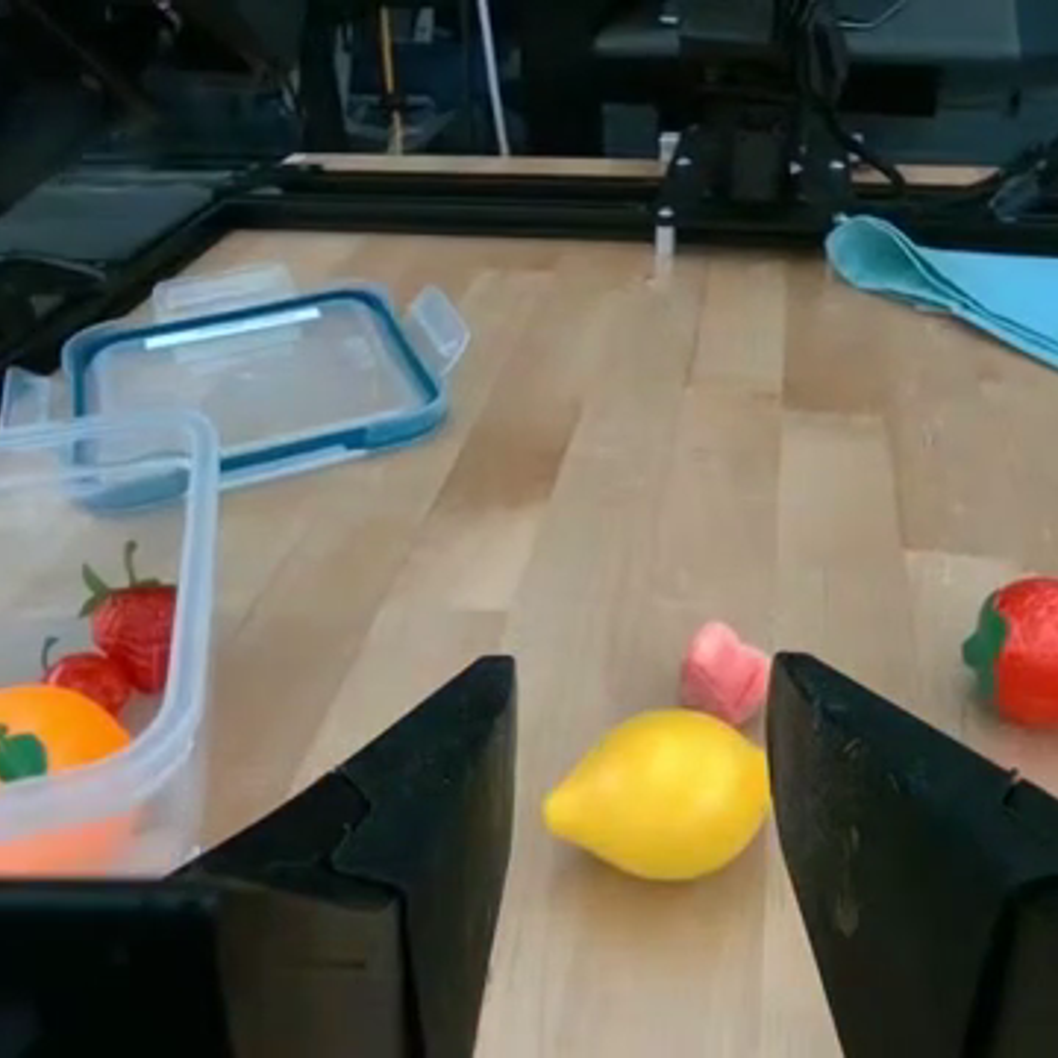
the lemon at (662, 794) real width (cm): 4.7
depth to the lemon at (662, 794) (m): 0.236
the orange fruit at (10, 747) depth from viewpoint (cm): 23.3
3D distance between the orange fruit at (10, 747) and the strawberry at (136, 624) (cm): 7.6
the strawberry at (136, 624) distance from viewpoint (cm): 30.6
